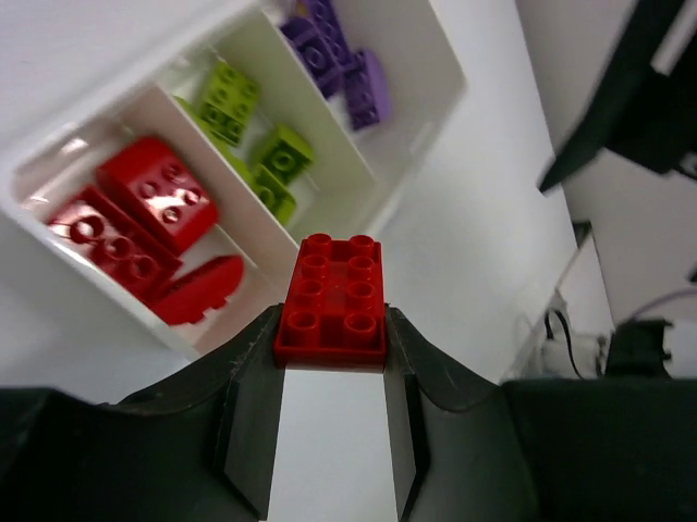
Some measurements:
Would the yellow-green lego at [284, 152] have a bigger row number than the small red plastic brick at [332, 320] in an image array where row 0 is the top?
no
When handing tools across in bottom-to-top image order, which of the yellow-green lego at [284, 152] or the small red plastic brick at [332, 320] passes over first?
the small red plastic brick
